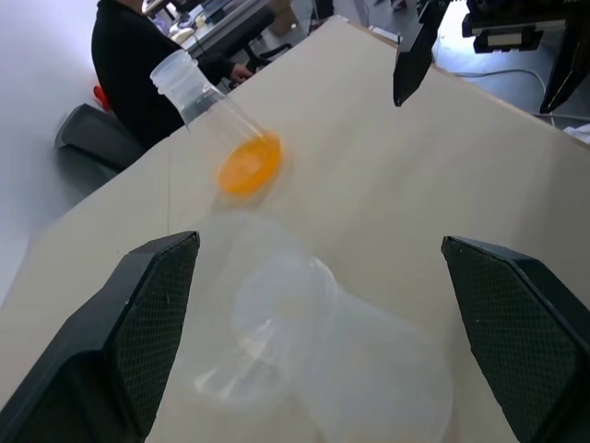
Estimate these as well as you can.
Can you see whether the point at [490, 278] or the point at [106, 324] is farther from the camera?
the point at [490, 278]
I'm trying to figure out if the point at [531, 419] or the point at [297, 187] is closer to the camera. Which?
the point at [531, 419]
